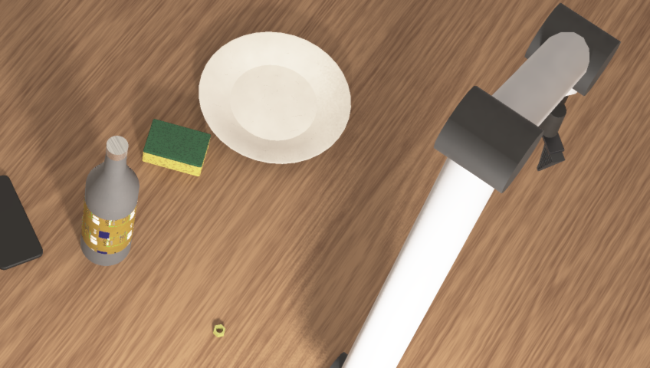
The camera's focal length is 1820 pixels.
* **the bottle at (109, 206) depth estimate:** 8.4 feet
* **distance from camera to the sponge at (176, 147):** 9.2 feet
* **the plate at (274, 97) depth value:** 9.6 feet
